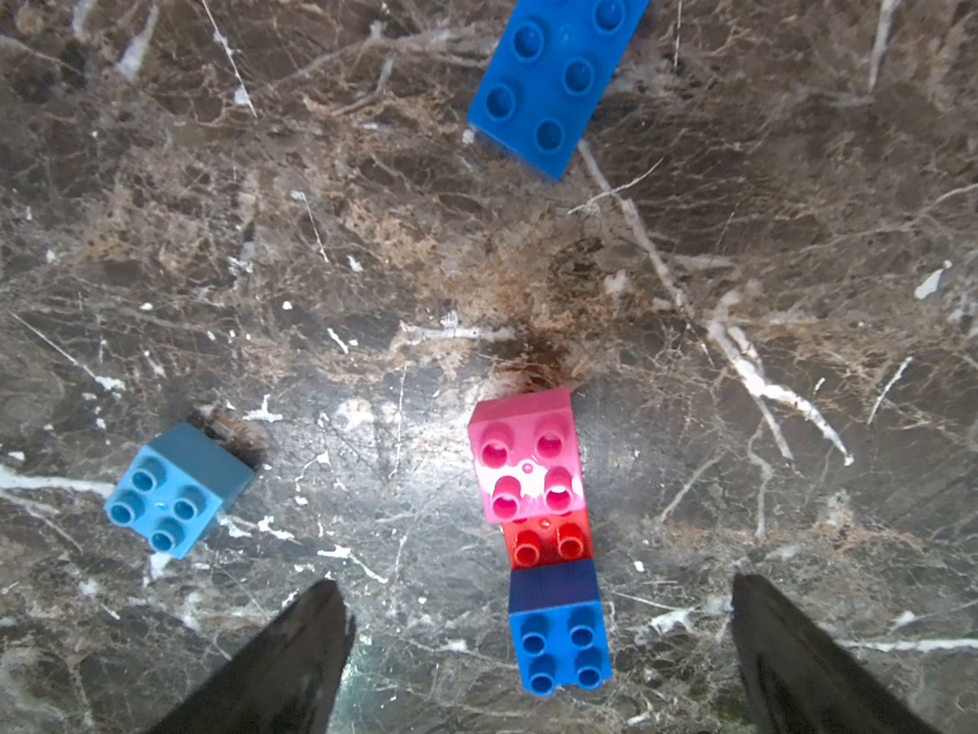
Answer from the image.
distance left right from fingers to the small blue brick at x=184, y=478 in centimeters? Number only. Positive means right.

-12.7

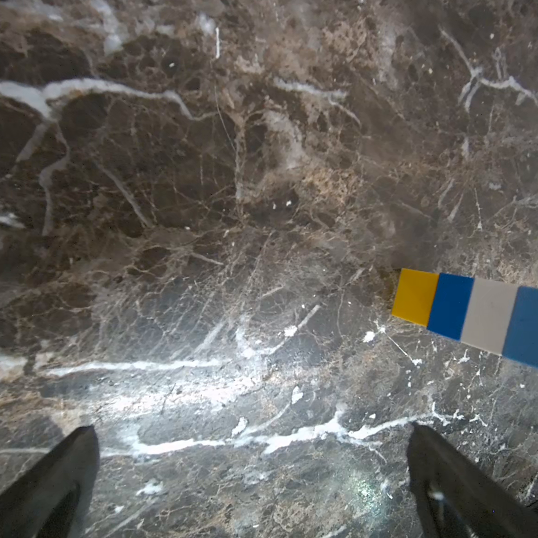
distance left right from fingers to the blue block at x=455, y=286 in centimeters? Number only. Use signs: + is right.

11.0

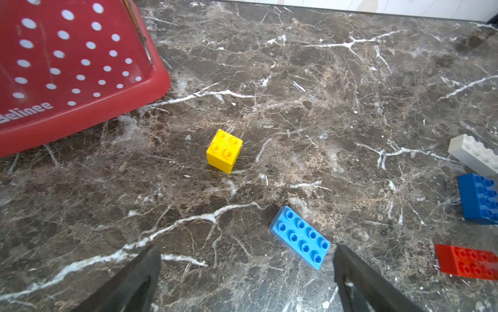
distance left right from fingers to the small blue brick at x=289, y=228 in centimeters? Number only. Use signs: + is right.

4.9

